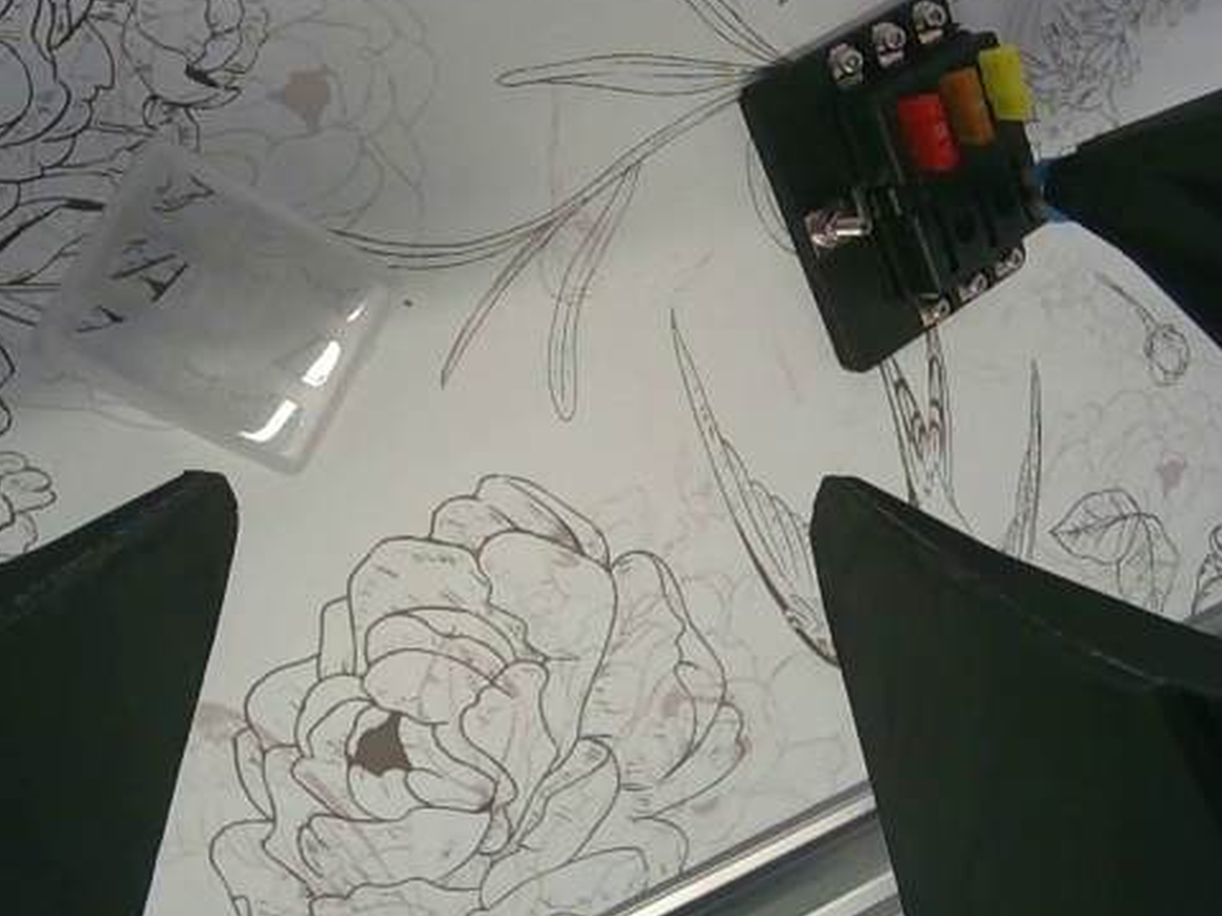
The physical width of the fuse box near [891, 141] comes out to seven centimetres.
